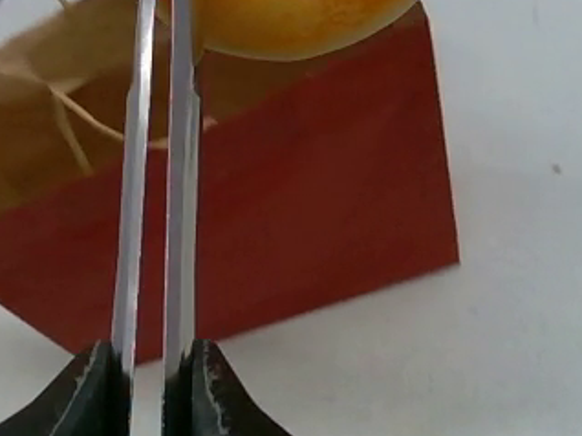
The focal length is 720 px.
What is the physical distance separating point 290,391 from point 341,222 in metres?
0.164

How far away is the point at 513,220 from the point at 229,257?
0.251 m

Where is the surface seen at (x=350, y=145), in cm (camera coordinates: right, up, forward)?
(3.3, 4.1, 43.3)

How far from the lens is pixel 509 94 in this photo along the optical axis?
2.208 ft

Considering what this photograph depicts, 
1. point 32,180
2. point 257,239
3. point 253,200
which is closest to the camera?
point 253,200

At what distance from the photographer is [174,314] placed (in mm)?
138

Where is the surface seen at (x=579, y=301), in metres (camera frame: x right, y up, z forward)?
(0.213, -0.064, 0.569)

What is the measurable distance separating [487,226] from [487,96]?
131 mm

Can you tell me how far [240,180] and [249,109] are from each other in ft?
0.184

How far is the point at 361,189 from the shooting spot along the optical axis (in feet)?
1.542

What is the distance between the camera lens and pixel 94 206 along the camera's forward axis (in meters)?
0.409

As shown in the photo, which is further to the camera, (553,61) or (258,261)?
(553,61)

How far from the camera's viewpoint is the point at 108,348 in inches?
5.18

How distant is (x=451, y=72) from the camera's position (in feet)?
2.292

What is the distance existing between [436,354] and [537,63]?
284mm

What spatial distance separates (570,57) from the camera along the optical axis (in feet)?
2.223

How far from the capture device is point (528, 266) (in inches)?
23.25

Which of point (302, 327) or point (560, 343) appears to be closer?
point (560, 343)

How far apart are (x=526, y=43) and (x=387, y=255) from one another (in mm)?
271

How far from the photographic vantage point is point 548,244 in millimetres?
596

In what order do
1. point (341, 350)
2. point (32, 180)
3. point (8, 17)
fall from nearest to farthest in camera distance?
point (32, 180), point (341, 350), point (8, 17)

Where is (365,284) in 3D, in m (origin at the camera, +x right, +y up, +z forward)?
(0.057, -0.054, 0.582)
